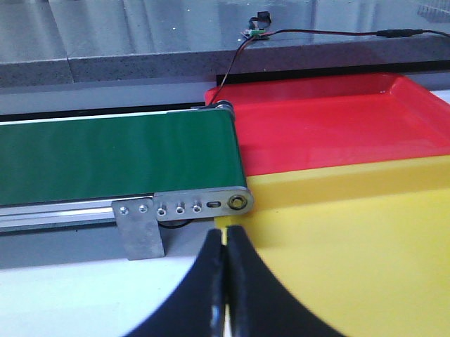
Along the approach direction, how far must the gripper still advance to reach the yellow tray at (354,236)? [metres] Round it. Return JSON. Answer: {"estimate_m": 0.18}
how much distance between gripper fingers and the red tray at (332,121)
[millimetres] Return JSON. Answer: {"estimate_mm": 440}
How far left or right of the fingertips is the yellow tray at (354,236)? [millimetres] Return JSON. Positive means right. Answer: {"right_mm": 116}
